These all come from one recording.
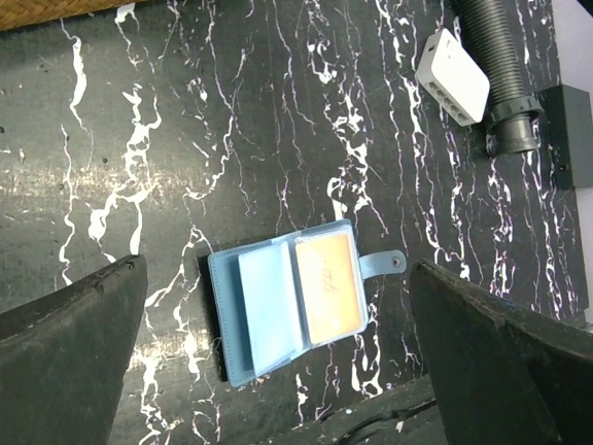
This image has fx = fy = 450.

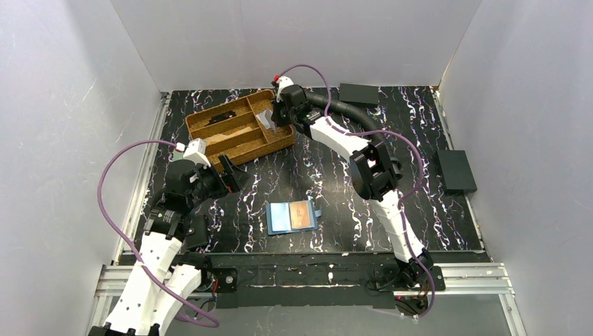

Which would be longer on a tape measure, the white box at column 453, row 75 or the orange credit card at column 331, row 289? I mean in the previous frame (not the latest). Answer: the white box
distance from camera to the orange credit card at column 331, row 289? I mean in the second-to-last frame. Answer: approx. 0.388m
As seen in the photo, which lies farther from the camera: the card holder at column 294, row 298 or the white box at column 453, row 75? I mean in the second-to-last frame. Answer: the white box
